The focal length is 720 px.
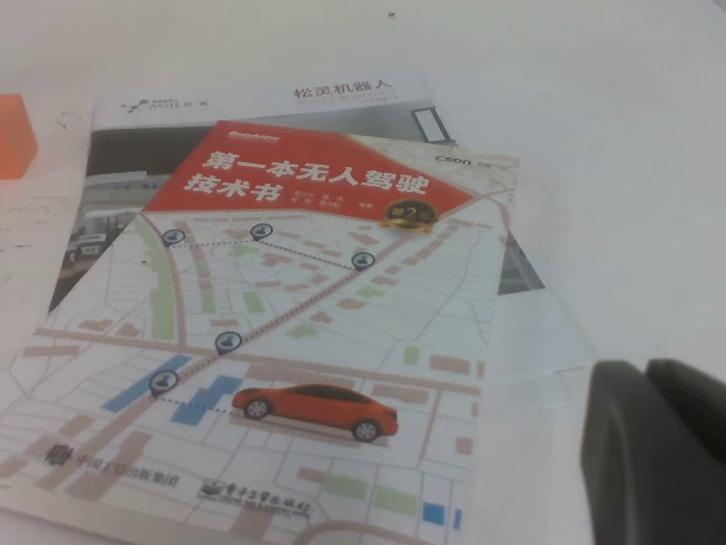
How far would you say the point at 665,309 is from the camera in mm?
319

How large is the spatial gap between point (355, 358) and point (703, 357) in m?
0.14

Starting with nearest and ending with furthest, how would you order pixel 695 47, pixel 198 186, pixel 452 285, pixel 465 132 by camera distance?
pixel 452 285 < pixel 198 186 < pixel 465 132 < pixel 695 47

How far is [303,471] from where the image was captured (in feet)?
0.78

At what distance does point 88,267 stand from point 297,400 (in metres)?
0.14

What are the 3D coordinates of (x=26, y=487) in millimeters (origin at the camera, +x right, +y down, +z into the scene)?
(-110, 70, 236)

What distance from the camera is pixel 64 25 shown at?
586mm

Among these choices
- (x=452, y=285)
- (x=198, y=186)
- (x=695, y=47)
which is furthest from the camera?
(x=695, y=47)

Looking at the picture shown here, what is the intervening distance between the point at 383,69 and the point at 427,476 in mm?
349

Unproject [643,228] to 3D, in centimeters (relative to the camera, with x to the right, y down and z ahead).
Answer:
(14.0, -2.2, 36.6)

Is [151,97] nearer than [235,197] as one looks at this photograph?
No

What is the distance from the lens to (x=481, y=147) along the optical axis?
0.43 m

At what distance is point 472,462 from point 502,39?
396 mm

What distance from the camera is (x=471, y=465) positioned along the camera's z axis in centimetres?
24.6

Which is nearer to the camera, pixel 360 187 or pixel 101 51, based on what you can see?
pixel 360 187

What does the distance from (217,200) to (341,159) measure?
0.234ft

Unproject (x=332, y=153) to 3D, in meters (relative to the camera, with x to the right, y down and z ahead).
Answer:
(-0.017, -0.065, 0.393)

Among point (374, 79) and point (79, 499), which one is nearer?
point (79, 499)

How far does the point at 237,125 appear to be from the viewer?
1.378 feet

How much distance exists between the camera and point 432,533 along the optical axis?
0.22 m

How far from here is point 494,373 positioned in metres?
0.29

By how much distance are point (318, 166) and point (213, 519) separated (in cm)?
20.9

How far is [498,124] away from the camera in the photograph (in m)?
0.45
